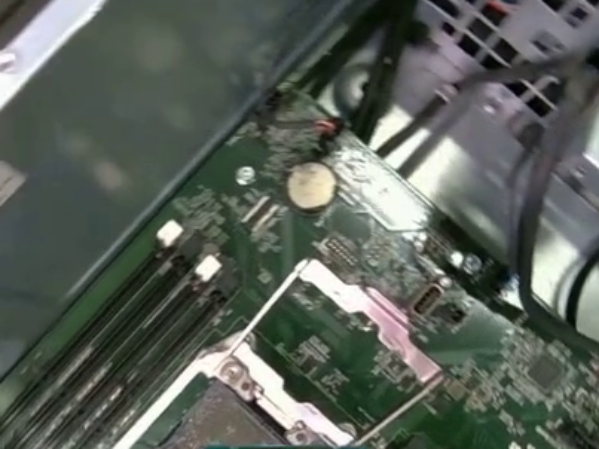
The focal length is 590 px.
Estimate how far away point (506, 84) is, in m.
0.255
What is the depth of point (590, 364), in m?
0.242
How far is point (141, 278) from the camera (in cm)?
24.2
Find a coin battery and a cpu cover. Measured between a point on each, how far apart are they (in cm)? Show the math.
Coin battery: pixel (309, 188), depth ≈ 24.2 cm
Cpu cover: pixel (385, 323), depth ≈ 24.3 cm
Gap in the image plane ≈ 6.4 cm
Depth gap = 24.3 - 24.2 = 0.1 cm
Total distance = √(gap in the image plane² + depth gap²) = √(6.4² + 0.1²) = 6.4 cm
